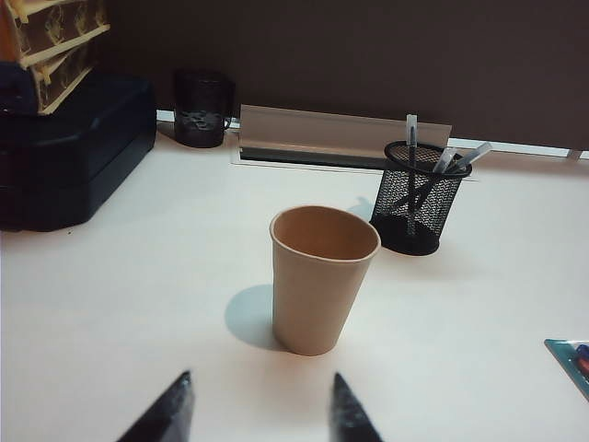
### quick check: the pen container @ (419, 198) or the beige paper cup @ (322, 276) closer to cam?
The beige paper cup.

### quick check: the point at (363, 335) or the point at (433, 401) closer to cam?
The point at (433, 401).

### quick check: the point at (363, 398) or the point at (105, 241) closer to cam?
The point at (363, 398).

